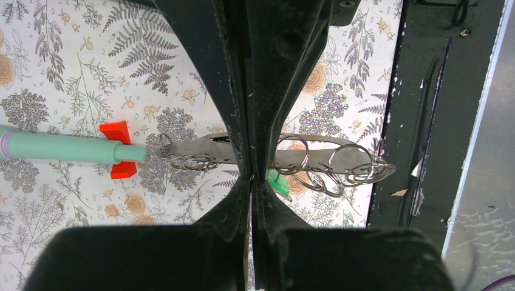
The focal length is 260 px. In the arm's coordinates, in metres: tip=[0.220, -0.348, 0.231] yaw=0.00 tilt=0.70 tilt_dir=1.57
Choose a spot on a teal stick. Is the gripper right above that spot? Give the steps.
Teal stick: pixel (61, 147)
Going straight down, the gripper lands at: (257, 134)
Error right in the image ≈ -0.252 m
Error up in the image ≈ -0.015 m
Image right, in the arm's axes = (cos(yaw), sin(yaw)) = (cos(0.00), sin(0.00)) = (1.000, 0.000)
Image up, in the arm's axes = (-sin(yaw), cos(yaw)) = (0.000, 1.000)
Move = error right × image right + error up × image up = -0.252 × (1.000, 0.000) + (-0.015) × (0.000, 1.000) = (-0.252, -0.015) m
New position = tip + move = (0.220, -0.348) + (-0.252, -0.015) = (-0.032, -0.363) m
Length of the move = √((-0.252)² + (-0.015)²) = 0.252 m
Lined up (within 0.02 m)? 0.252 ≥ 0.02, so no
